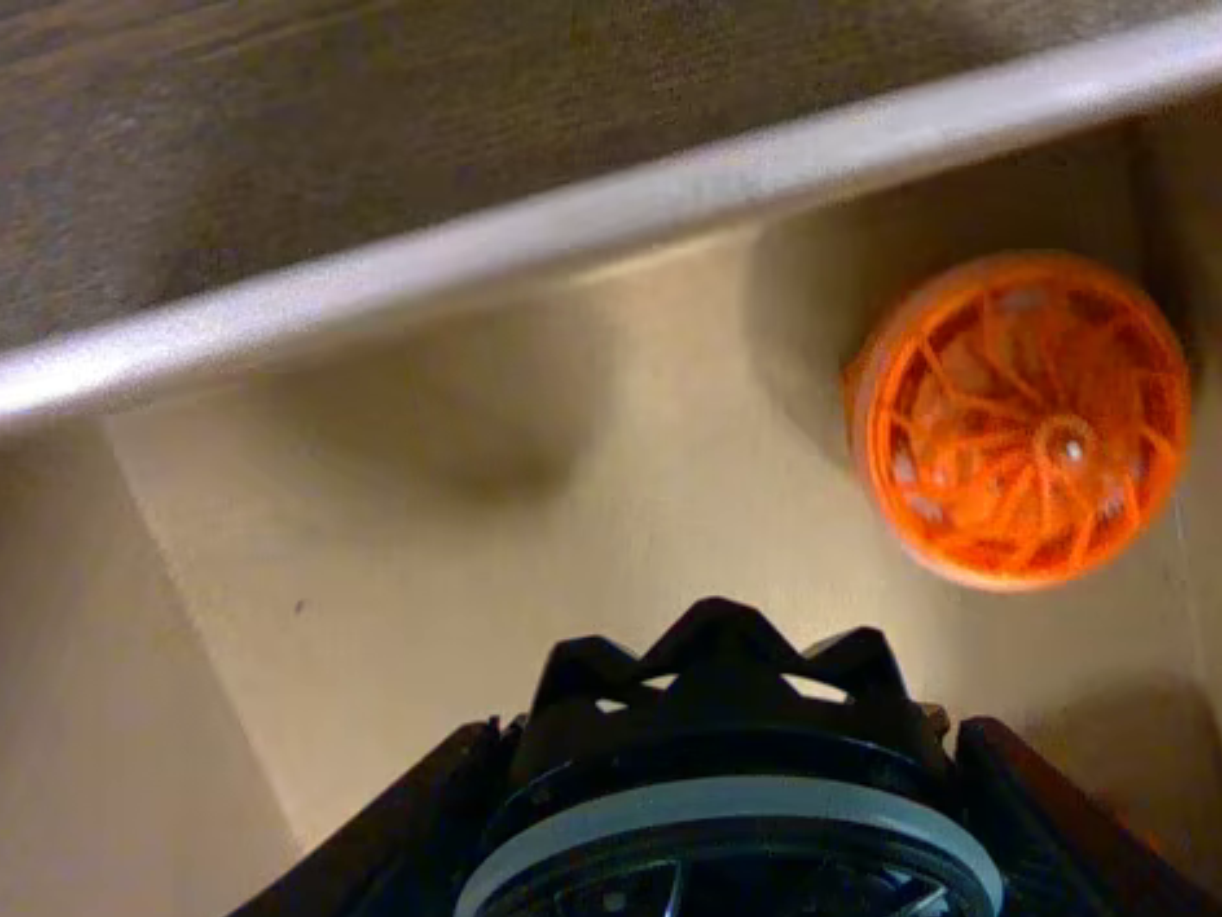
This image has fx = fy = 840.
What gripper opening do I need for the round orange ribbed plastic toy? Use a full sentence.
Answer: Edge to edge, the round orange ribbed plastic toy spans 5.1 centimeters.
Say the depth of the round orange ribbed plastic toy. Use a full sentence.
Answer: Relative to the camera, the round orange ribbed plastic toy sits at a depth of 12.4 centimeters.
